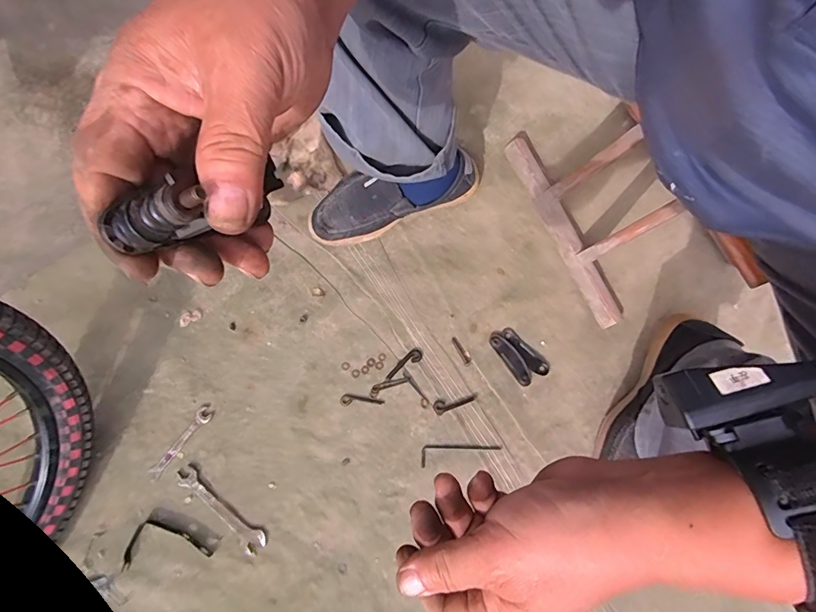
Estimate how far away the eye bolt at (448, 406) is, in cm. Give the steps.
Opposite edges: (434, 411), (475, 394)
Actual span across the line of sight: about 6.5 cm
Span in pixels = sqrt((475 - 434)^2 + (411 - 394)^2) = 44 px
Focal length: about 450 px
Distance from the camera = focal length * actual span / span in pixels = 450 * 6.5 / 44 = 66.5 cm
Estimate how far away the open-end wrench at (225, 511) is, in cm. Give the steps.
Opposite edges: (182, 467), (262, 548)
Actual span across the line of sight: about 15.4 cm
Span in pixels = sqrt((262 - 182)^2 + (548 - 467)^2) = 114 px
Distance from the camera = focal length * actual span / span in pixels = 450 * 15.4 / 114 = 60.8 cm
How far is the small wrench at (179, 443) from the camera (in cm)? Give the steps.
Opposite edges: (212, 405), (150, 474)
Actual span across the line of sight: about 13.0 cm
Span in pixels = sqrt((212 - 150)^2 + (474 - 405)^2) = 93 px
Distance from the camera = focal length * actual span / span in pixels = 450 * 13.0 / 93 = 62.9 cm
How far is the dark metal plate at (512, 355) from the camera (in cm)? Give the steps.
Opposite edges: (492, 332), (530, 384)
Actual span across the line of sight: about 9.6 cm
Span in pixels = sqrt((530 - 492)^2 + (384 - 332)^2) = 64 px
Distance from the camera = focal length * actual span / span in pixels = 450 * 9.6 / 64 = 67.5 cm
